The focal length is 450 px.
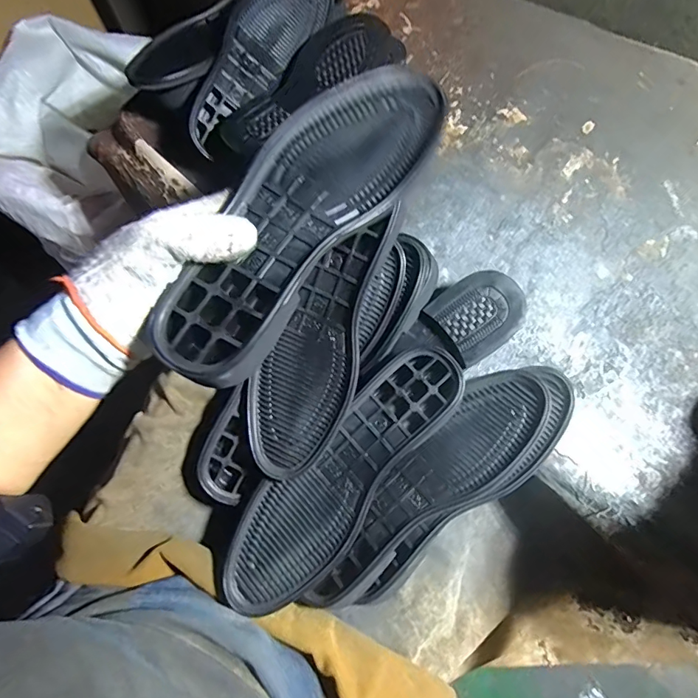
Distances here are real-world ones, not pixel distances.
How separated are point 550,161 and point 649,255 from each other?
16.1 centimetres

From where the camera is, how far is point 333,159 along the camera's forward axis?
33.6cm

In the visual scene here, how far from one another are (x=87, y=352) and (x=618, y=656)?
0.636 metres

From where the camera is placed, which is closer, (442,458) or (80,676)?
(80,676)

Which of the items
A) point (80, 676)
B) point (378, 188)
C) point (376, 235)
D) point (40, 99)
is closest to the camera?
point (80, 676)

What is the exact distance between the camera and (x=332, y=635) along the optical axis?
0.385 m

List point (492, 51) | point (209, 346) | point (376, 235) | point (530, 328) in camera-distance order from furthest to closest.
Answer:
point (492, 51), point (530, 328), point (376, 235), point (209, 346)

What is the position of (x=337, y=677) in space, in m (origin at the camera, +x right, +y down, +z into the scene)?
(-0.009, 0.269, 0.358)

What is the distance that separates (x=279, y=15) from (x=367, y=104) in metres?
0.320

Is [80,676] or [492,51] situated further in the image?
[492,51]

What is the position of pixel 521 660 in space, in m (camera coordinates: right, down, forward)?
(0.228, 0.414, 0.581)

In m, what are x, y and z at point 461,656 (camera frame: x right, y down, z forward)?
(0.107, 0.294, 0.419)

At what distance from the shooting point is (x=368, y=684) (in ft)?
1.189

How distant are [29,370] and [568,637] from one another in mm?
649

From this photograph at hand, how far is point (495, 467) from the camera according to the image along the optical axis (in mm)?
407

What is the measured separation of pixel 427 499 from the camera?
0.410m

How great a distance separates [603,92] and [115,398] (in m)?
0.796

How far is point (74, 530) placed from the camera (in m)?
0.424

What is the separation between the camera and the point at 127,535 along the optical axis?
42.3 centimetres

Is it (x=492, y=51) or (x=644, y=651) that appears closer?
(x=644, y=651)

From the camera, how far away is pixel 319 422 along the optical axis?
16.45 inches

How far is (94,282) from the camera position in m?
0.281

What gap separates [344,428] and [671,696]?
0.882 m
